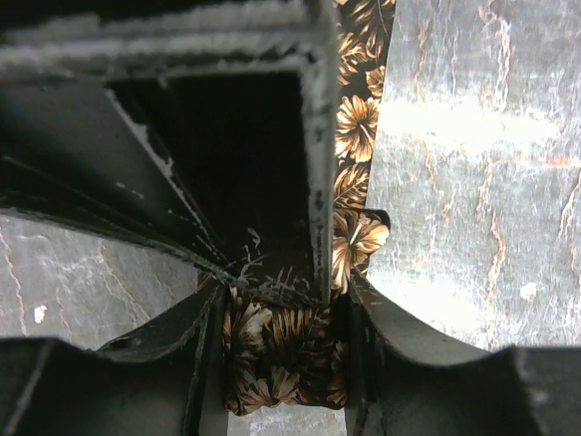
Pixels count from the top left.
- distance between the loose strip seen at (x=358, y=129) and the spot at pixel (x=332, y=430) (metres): 0.127
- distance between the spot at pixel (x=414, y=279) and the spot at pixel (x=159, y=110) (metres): 0.134
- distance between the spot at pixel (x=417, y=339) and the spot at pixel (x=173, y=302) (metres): 0.114
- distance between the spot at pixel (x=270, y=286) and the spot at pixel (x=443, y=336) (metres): 0.043
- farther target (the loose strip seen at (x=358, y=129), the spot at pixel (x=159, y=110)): loose strip seen at (x=358, y=129)
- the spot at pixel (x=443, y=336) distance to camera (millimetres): 79
